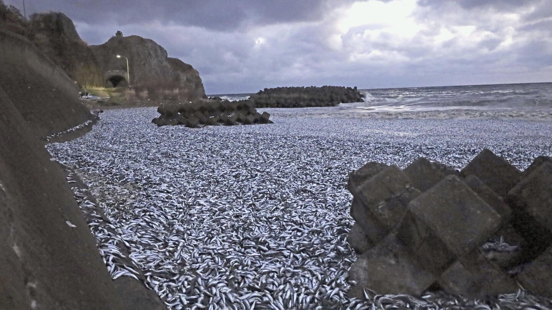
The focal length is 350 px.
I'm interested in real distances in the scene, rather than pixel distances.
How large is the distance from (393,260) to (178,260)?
1670mm

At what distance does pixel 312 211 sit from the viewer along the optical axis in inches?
146

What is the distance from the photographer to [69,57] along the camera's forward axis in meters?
38.9

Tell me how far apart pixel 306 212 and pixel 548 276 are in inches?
82.0

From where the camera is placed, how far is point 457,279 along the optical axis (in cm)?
220

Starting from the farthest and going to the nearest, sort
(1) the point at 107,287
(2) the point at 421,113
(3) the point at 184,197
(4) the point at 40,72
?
(2) the point at 421,113 > (4) the point at 40,72 > (3) the point at 184,197 > (1) the point at 107,287

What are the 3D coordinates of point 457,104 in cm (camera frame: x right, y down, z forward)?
(1371, -382, 2622)

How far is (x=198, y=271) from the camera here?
2680 millimetres

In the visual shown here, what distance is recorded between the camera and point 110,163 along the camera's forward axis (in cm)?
546

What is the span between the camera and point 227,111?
1458cm

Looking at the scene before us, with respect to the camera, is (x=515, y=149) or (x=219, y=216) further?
(x=515, y=149)

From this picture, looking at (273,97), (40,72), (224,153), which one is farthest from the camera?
(273,97)

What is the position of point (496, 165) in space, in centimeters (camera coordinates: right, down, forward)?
(173, 8, 271)

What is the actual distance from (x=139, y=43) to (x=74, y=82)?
43.5 metres

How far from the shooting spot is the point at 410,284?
2.28 m

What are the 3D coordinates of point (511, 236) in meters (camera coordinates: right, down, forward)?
(1.60, 0.56, 2.35)

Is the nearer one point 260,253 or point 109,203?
point 260,253

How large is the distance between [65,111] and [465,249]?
10.0 meters

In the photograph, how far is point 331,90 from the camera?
156ft

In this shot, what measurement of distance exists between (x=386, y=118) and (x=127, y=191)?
54.7 feet

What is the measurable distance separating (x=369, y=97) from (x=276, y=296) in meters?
55.7

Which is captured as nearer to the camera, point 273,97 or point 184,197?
point 184,197

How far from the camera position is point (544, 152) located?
291 inches
